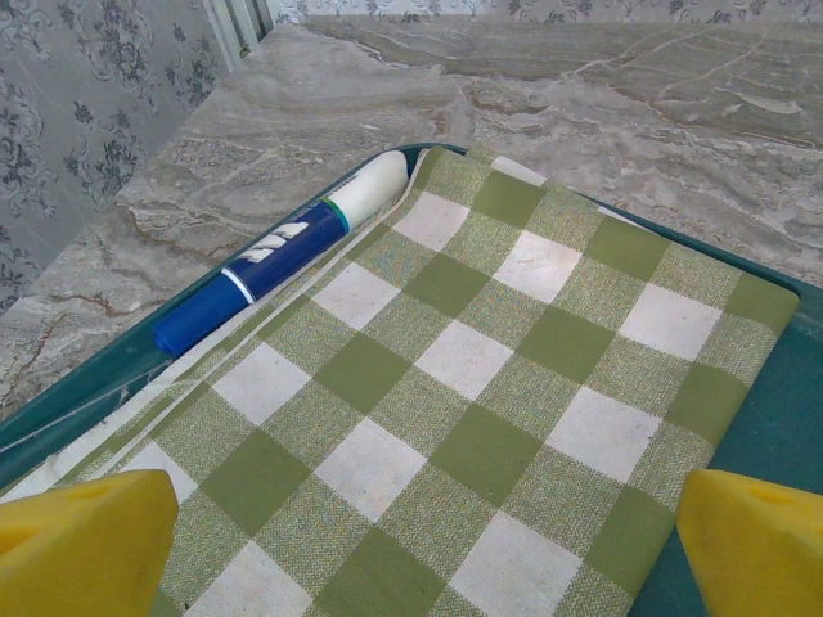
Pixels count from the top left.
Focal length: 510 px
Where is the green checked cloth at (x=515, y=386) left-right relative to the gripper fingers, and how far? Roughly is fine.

3 cm to the right, more or less.

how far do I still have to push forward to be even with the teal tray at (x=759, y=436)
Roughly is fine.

Looks like 5 cm.

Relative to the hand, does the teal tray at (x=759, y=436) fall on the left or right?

right

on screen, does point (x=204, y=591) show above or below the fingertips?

Point (x=204, y=591) appears below the fingertips in the shot.

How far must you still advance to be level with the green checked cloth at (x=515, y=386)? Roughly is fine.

About 7 cm.

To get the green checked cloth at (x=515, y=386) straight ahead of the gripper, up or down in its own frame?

The gripper should go down.

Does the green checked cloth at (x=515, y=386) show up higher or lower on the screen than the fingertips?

The green checked cloth at (x=515, y=386) is higher in the photo.

